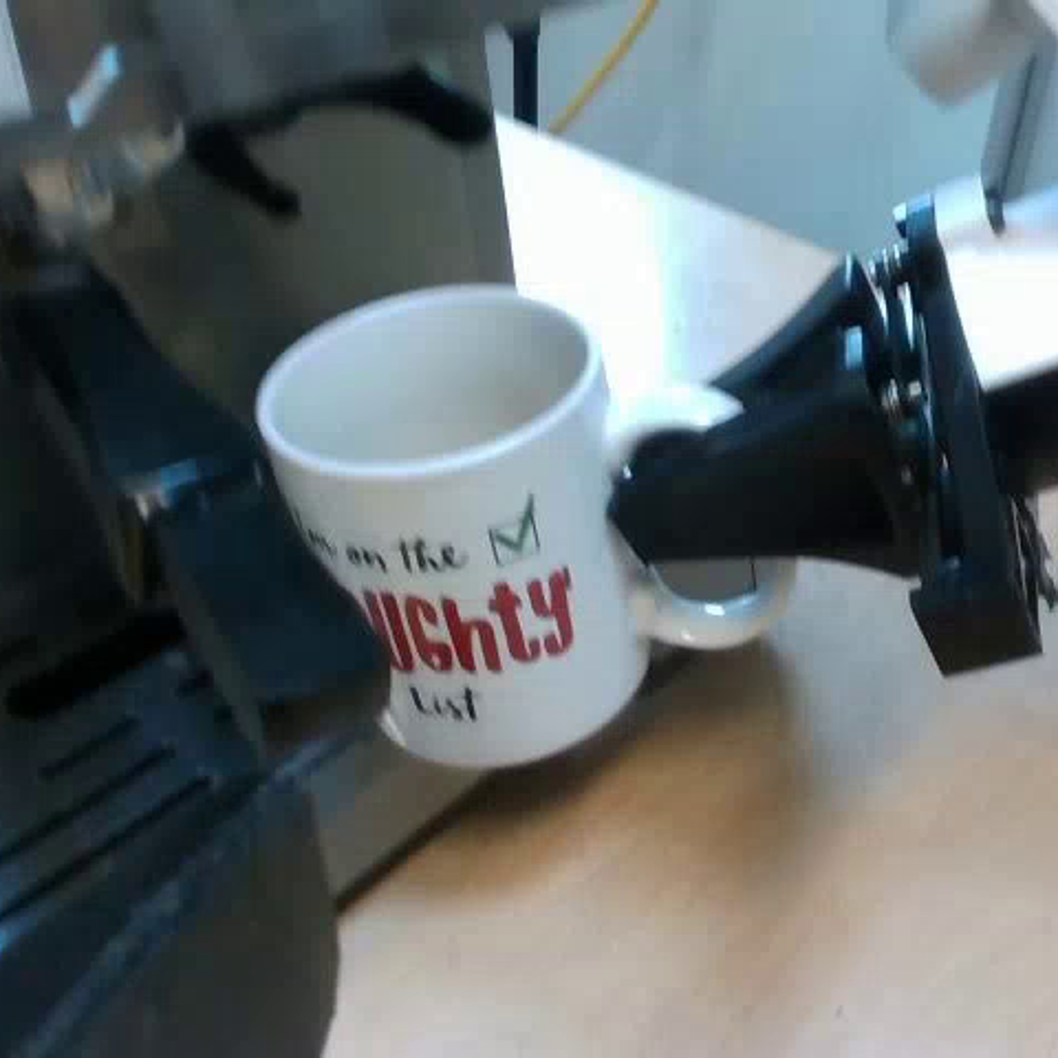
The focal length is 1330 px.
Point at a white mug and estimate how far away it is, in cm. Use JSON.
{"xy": [441, 519], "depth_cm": 28.6}
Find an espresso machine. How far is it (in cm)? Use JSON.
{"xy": [331, 199], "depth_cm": 42.5}
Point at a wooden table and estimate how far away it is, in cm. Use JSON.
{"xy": [849, 882], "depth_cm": 40.9}
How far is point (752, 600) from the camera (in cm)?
34.5
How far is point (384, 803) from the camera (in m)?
0.368
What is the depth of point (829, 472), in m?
0.289
